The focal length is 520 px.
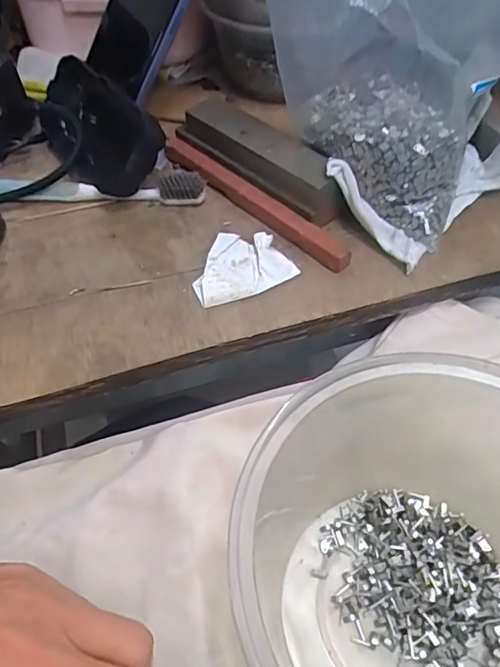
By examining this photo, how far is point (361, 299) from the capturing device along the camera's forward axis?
0.876 ft

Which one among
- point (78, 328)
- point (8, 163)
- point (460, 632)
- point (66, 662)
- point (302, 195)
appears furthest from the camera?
point (8, 163)

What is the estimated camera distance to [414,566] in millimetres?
220

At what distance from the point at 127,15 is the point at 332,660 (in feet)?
1.333

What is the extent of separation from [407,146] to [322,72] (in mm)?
79

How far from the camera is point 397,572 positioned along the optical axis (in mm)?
219

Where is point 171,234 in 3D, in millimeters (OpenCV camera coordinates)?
(-45, -56, 297)

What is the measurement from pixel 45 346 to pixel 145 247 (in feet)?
0.258

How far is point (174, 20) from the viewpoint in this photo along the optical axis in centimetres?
30.1

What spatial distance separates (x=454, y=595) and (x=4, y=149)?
35.1 cm

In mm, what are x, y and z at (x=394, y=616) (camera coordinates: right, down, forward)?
(58, 114, 210)

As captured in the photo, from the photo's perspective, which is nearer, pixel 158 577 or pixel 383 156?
pixel 158 577

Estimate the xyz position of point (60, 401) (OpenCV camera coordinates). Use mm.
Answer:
(-89, 32, 245)

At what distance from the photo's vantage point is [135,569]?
0.215 m

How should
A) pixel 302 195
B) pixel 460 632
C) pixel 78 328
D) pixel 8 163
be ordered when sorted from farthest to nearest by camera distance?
1. pixel 8 163
2. pixel 302 195
3. pixel 78 328
4. pixel 460 632

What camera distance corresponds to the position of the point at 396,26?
233mm

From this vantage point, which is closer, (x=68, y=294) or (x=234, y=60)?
(x=68, y=294)

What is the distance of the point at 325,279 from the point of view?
27.9 centimetres

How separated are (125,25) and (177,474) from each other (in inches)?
12.86

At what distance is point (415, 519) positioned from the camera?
0.761 feet

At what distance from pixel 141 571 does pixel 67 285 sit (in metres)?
0.147

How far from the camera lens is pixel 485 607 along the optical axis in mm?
212
